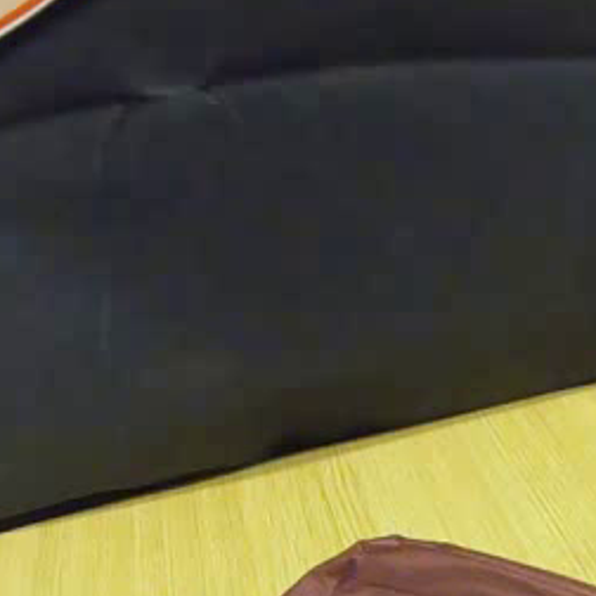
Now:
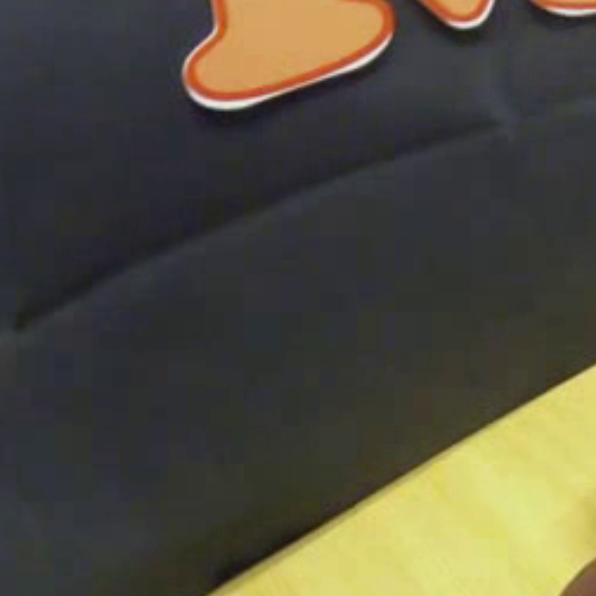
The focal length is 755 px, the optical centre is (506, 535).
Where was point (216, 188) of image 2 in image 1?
[498, 17]
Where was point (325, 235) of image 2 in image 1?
[579, 113]
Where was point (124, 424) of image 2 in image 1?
[265, 240]
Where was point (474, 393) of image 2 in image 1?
out of view
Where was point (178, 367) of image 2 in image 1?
[357, 196]
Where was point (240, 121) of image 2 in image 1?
out of view
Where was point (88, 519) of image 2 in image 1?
[170, 338]
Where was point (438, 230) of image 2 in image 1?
out of view
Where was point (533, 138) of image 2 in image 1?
out of view
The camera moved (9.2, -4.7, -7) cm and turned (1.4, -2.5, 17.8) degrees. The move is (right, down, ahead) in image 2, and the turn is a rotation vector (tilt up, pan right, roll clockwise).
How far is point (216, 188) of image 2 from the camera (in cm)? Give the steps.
In image 1: (498, 17)
Lens distortion: too large to triangulate
Estimated depth ≈ 38.3 cm
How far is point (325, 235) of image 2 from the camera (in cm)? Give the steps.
In image 1: (579, 113)
Lens distortion: too large to triangulate
Estimated depth ≈ 45.1 cm
